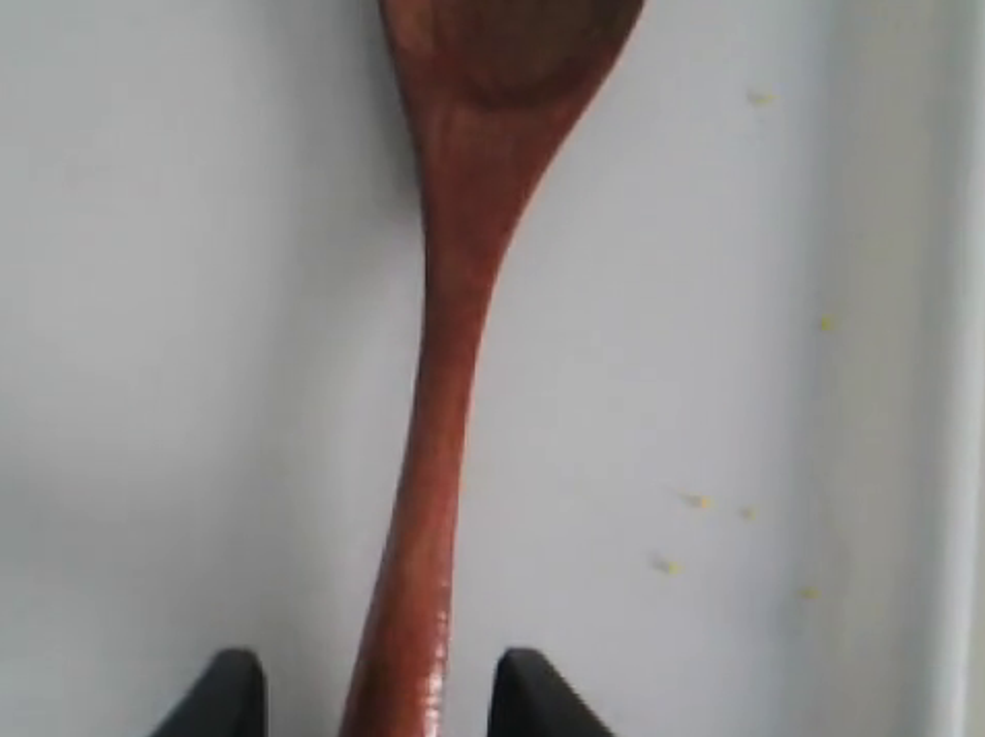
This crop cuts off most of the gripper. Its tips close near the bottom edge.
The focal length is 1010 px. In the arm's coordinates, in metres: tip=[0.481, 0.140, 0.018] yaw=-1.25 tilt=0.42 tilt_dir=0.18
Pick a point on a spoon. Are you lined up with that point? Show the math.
Spoon: pixel (436, 473)
Going straight down, the gripper lands at: (383, 722)
Offset right in the picture ≈ 0.007 m
Offset up in the picture ≈ 0.029 m
Picture right, in the arm's axes = (cos(yaw), sin(yaw)) = (cos(-1.25), sin(-1.25)) = (0.315, -0.949)
Picture up, in the arm's axes = (-sin(yaw), cos(yaw)) = (0.949, 0.315)
Move = offset right × picture right + offset up × picture up = 0.007 × (0.315, -0.949) + 0.029 × (0.949, 0.315) = (0.030, 0.002) m
Target = tip + move = (0.481, 0.140) + (0.030, 0.002) = (0.511, 0.142) m
Distance to move = √(0.030² + 0.002²) = 0.030 m
Lined up (within 0.02 m)? 0.030 ≥ 0.02, so no
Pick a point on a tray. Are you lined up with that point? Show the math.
Tray: pixel (42, 310)
Going straight down, the gripper lands at: (383, 722)
Offset right in the picture ≈ -0.047 m
Offset up in the picture ≈ 0.052 m
Picture right, in the arm's axes = (cos(yaw), sin(yaw)) = (cos(-1.25), sin(-1.25)) = (0.315, -0.949)
Picture up, in the arm's axes = (-sin(yaw), cos(yaw)) = (0.949, 0.315)
Move = offset right × picture right + offset up × picture up = -0.047 × (0.315, -0.949) + 0.052 × (0.949, 0.315) = (0.035, 0.061) m
Target = tip + move = (0.481, 0.140) + (0.035, 0.061) = (0.516, 0.201) m
Distance to move = √(0.035² + 0.061²) = 0.070 m
Lined up (within 0.02 m)? 0.070 ≥ 0.02, so no
